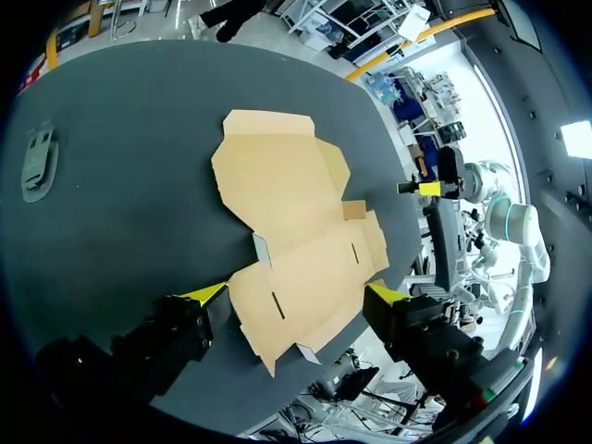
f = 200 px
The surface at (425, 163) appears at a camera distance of 347 cm.
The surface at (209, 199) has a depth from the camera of 22 cm.
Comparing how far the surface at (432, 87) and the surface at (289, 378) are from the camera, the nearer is the surface at (289, 378).
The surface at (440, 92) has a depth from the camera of 275 cm.
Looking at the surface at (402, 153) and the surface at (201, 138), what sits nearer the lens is the surface at (201, 138).
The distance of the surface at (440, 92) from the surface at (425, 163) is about 179 cm.
